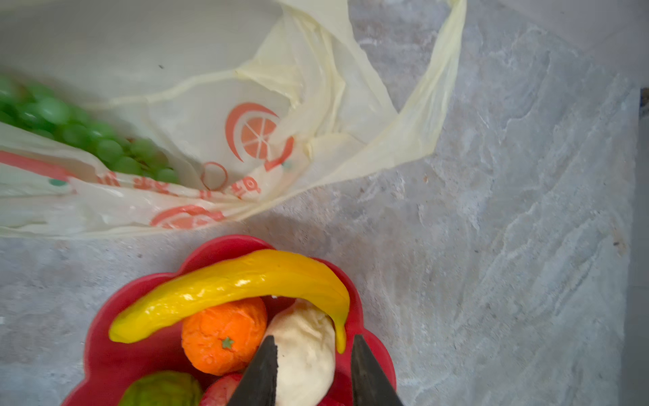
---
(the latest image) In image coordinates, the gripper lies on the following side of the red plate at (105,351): right.
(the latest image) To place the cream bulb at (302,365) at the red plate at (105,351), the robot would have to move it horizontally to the left in the image.
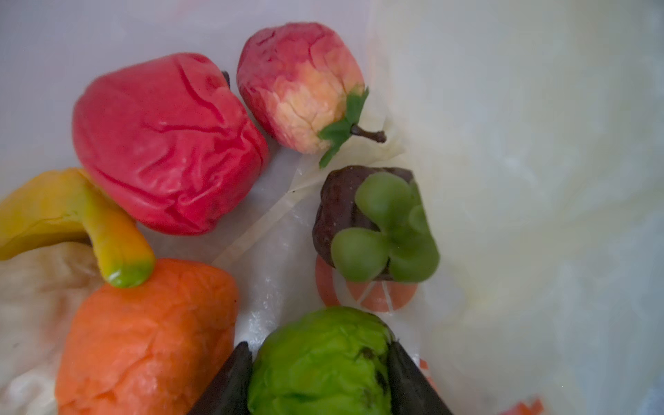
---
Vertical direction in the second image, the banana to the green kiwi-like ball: down.
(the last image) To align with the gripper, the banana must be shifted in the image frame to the right.
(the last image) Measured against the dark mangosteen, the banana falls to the left in the image.
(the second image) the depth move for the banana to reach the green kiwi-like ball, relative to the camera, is closer
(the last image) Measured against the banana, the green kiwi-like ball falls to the right in the image.
